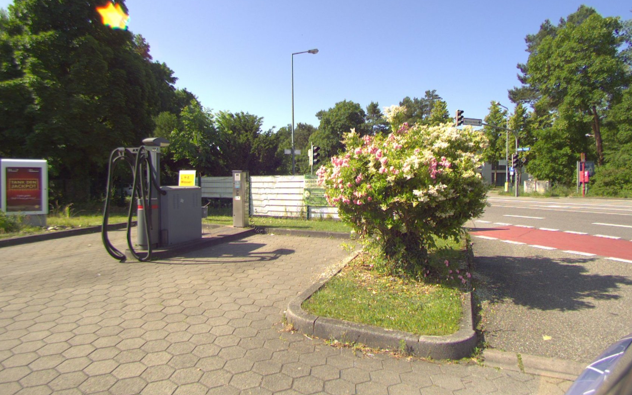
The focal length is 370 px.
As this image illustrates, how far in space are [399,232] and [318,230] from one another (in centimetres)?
369

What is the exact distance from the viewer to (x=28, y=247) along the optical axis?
737cm

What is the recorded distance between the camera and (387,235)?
5646 millimetres

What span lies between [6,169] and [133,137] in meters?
5.74

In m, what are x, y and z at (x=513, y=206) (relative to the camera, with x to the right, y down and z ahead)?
(8.55, 0.36, 16.39)

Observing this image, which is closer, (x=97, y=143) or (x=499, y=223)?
(x=499, y=223)

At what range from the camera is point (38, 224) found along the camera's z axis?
9.56 meters

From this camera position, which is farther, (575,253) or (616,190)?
(616,190)

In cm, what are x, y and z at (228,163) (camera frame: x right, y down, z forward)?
(-439, -165, 1829)

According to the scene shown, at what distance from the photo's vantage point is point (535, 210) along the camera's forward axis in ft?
47.5

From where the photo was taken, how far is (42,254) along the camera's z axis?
6.65 m

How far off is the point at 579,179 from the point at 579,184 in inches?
24.9

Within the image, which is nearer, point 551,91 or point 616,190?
point 616,190

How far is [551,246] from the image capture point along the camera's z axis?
8163 millimetres

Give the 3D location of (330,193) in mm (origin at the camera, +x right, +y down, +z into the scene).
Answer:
(196, -52, 5021)

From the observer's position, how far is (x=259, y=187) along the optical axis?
1334 centimetres

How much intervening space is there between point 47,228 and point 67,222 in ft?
3.34

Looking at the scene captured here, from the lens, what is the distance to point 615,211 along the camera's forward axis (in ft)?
44.3

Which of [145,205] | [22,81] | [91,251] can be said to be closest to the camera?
[145,205]

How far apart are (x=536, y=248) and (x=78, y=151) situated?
49.5 ft

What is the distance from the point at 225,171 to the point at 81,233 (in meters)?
9.79

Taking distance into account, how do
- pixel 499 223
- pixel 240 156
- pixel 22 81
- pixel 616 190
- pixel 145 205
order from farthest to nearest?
1. pixel 616 190
2. pixel 240 156
3. pixel 22 81
4. pixel 499 223
5. pixel 145 205

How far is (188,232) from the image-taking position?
7.42m
